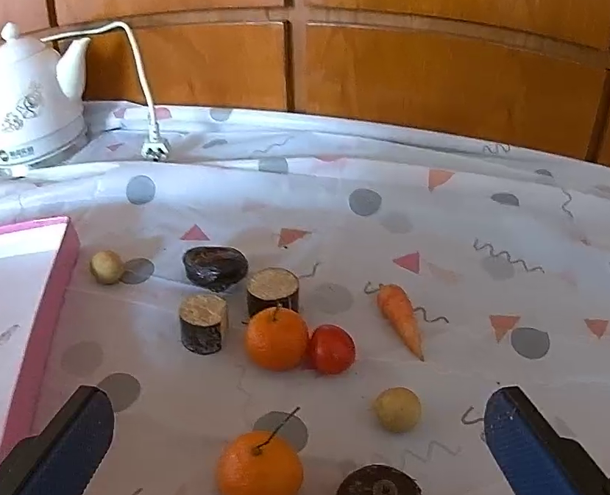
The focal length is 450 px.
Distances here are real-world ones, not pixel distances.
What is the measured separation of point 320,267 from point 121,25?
415 mm

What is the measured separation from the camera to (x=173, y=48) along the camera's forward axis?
1.786ft

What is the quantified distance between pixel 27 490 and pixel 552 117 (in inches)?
22.59

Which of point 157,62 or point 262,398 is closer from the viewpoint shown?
point 262,398

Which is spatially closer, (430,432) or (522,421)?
(522,421)

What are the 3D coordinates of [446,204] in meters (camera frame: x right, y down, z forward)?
(0.135, -0.042, 0.417)

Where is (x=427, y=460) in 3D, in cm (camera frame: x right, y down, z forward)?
(6.8, 11.7, 22.4)

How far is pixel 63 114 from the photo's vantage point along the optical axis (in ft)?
1.675

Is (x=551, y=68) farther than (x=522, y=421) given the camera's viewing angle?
Yes

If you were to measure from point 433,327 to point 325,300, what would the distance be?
8.1cm

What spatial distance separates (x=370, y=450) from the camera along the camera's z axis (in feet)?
0.753

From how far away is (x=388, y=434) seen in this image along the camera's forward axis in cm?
23.9

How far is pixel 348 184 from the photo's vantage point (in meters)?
0.435

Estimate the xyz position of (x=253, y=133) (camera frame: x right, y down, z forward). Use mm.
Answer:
(-63, -140, 542)

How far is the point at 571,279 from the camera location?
1.137ft

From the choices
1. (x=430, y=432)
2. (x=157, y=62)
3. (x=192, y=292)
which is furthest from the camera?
(x=157, y=62)

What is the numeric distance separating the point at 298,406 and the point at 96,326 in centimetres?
15.6

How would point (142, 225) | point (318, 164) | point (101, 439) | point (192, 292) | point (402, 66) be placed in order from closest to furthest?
point (101, 439)
point (192, 292)
point (142, 225)
point (318, 164)
point (402, 66)

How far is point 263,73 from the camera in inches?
21.21

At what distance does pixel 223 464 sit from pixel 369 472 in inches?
2.78

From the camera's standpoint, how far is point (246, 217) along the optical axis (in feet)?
1.360

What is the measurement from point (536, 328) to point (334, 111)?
36.0 centimetres

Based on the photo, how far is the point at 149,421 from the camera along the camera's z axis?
23.8cm
